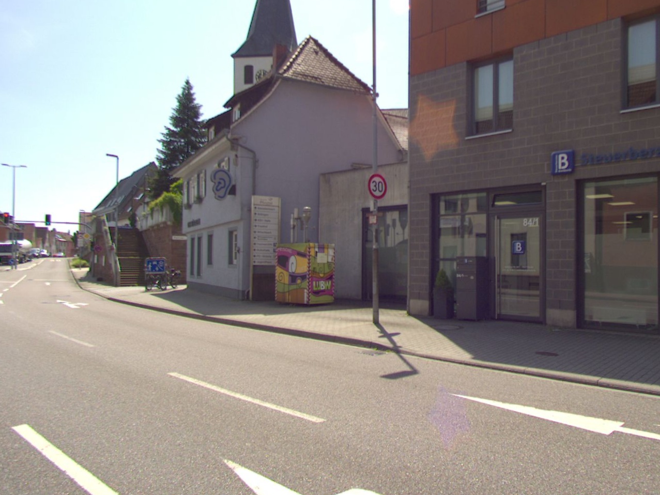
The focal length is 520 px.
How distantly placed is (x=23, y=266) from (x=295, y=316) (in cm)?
6928

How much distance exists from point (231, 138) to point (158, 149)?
37.2 metres

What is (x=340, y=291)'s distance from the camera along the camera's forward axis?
18.2 meters

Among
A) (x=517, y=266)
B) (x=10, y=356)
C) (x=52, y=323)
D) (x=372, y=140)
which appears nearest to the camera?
(x=10, y=356)

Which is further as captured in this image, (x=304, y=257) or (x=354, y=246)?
(x=354, y=246)

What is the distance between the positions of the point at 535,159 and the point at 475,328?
3708 millimetres

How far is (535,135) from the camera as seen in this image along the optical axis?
10.6 metres

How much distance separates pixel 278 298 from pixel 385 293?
4.69 m

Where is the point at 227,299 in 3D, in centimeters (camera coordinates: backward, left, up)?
(-1833, 352, -176)

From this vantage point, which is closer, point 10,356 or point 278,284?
point 10,356

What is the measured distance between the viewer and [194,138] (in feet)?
178

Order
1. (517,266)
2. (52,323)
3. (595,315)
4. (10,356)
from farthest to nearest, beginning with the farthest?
(52,323), (517,266), (595,315), (10,356)

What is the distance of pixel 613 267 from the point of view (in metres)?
9.65

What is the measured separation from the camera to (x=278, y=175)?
1868 centimetres

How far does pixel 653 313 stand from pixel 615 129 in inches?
137

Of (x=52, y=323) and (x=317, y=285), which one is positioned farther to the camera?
(x=317, y=285)

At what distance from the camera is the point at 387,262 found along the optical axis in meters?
18.9

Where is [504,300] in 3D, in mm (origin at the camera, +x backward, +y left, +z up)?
(-11276, -3936, -1171)

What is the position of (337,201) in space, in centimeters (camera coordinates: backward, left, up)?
(-1845, -28, 161)

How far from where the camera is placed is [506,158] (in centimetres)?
1111

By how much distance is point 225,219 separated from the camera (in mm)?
19659

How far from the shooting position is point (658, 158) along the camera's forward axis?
8.90 m

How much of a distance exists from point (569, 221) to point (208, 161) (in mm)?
15989
